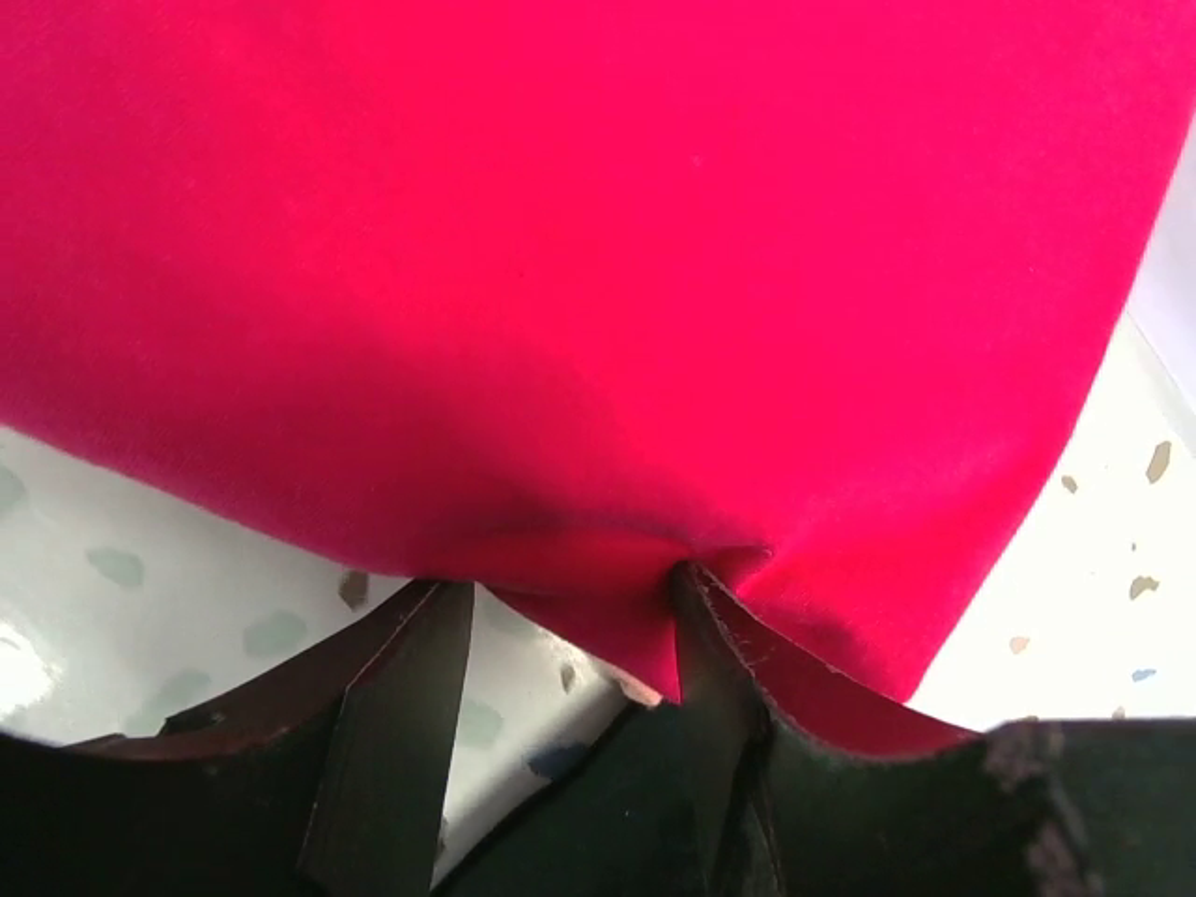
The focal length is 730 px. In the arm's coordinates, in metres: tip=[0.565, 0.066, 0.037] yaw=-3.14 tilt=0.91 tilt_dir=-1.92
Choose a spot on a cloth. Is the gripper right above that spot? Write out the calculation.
Cloth: pixel (537, 299)
Going straight down, the gripper lands at: (569, 574)
Gap right in the picture ≈ -0.011 m
Gap up in the picture ≈ 0.053 m
Picture right, in the arm's axes = (cos(yaw), sin(yaw)) = (cos(-3.14), sin(-3.14)) = (-1.000, -0.002)
Picture up, in the arm's axes = (-sin(yaw), cos(yaw)) = (0.002, -1.000)
Move = gap right · picture right + gap up · picture up = -0.011 · (-1.000, -0.002) + 0.053 · (0.002, -1.000) = (0.011, -0.053) m
Goal = tip + move = (0.565, 0.066) + (0.011, -0.053) = (0.576, 0.013) m
Length of the move = √(0.011² + (-0.053)²) = 0.054 m
Lined up (within 0.02 m)? 0.054 ≥ 0.02, so no
